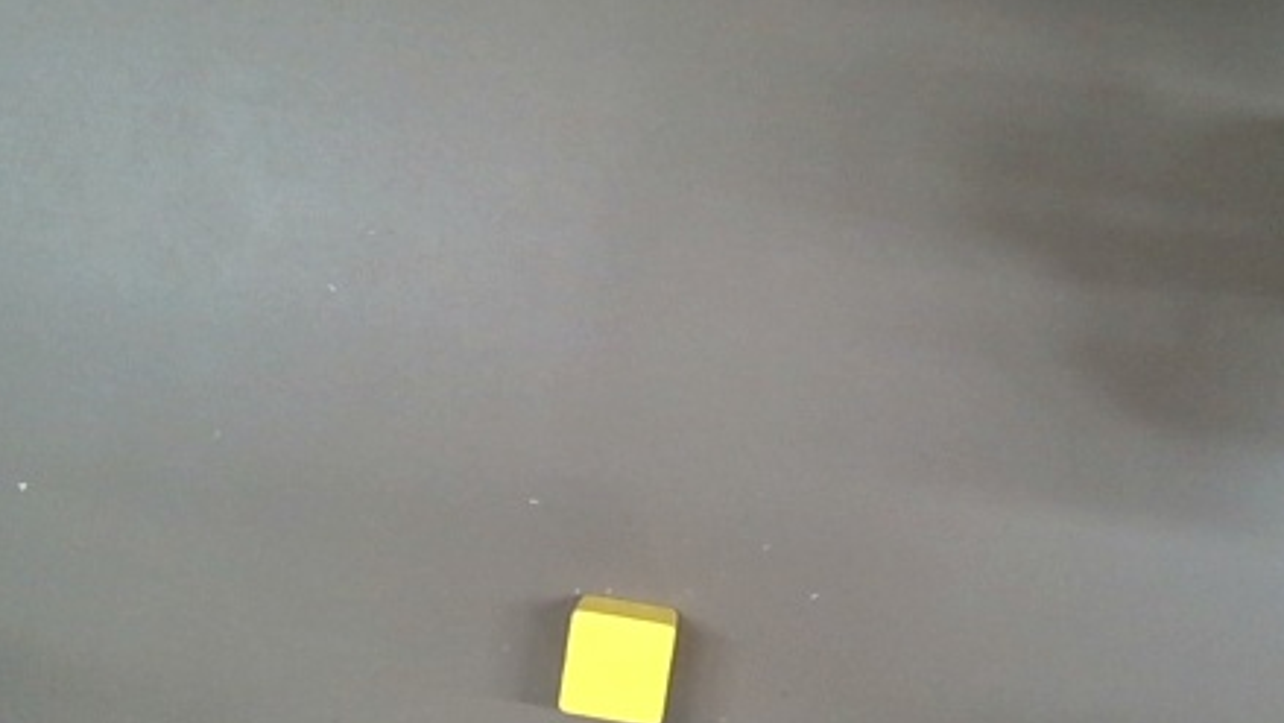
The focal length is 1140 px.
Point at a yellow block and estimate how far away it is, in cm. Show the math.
Location: (615, 671)
Edges: (609, 718), (628, 602)
Apparent size = √((628 - 609)² + (718 - 602)²) = 118 px
Real size ≈ 5.5 cm
Depth = focal length × real size / apparent size = 1140 × 5.5 / 118 = 53.1 cm
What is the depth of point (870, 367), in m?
0.575
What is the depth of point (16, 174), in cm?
57.6
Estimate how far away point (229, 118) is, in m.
0.574
